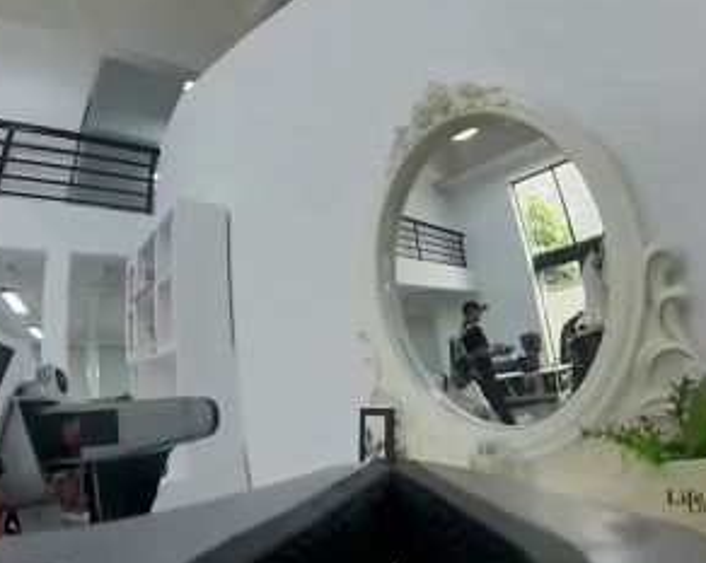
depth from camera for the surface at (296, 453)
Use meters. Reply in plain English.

The range from the camera to the surface at (296, 453) is 1.080 m.

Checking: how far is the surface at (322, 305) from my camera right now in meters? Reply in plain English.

The range from the camera to the surface at (322, 305) is 1.009 m.

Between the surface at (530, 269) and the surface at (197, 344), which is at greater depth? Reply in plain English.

Comparing how far the surface at (530, 269) and the surface at (197, 344) are from the camera, the farther is the surface at (197, 344).

